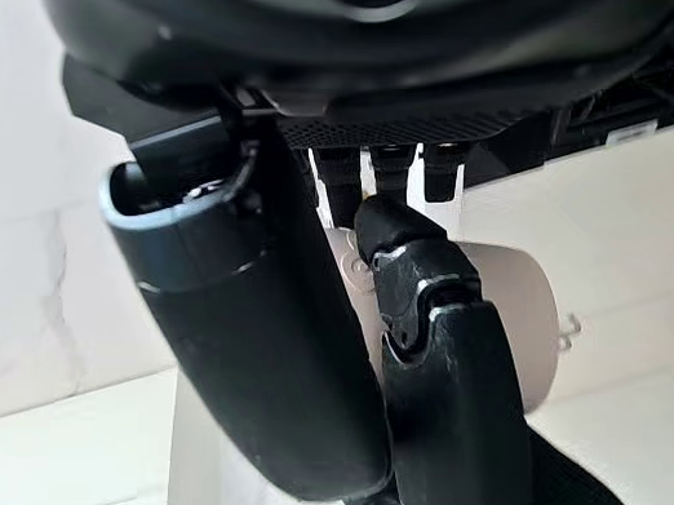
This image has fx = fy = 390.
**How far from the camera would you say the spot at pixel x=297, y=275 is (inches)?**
2.6 inches

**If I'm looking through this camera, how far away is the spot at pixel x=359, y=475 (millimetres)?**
85 millimetres

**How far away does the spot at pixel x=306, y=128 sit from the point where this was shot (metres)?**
0.083 metres

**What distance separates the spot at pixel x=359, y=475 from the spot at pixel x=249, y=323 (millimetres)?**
46 millimetres

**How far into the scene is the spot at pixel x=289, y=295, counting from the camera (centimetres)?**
6.5 centimetres

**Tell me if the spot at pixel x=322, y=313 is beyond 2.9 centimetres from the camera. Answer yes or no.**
Yes

